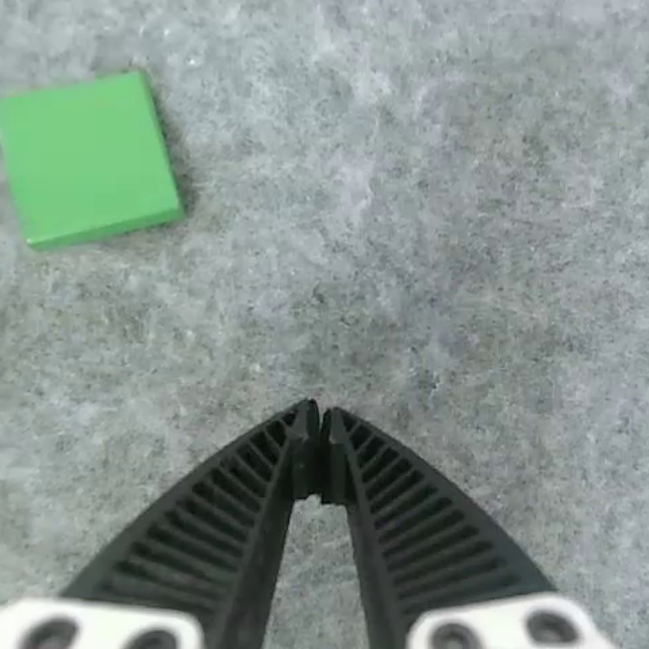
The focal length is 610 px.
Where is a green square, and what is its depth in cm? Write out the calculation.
Location: (84, 157)
Edge pixels: (8, 179), (164, 140)
Size in pixels = √((164 − 8)² + (179 − 140)²) = 161 px
Actual size ≈ 3.6 cm
Distance = focal length × actual size ÷ size in pixels = 610 × 3.6 ÷ 161 = 13.6 cm
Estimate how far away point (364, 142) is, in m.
0.16
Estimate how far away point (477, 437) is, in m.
0.15
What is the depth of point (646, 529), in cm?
15.4
